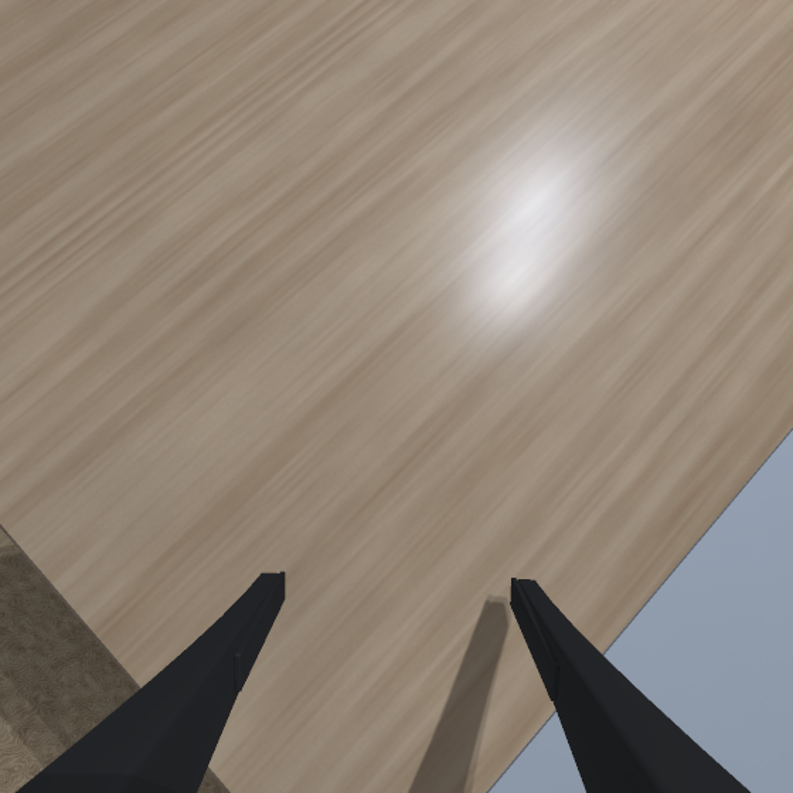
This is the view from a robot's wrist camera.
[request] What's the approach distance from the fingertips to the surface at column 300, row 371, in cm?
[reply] 2.4 cm forward.
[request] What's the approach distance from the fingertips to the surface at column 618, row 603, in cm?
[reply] 1.0 cm forward.
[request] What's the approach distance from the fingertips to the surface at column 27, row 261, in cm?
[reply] 2.8 cm forward.
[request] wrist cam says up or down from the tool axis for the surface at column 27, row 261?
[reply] Up.
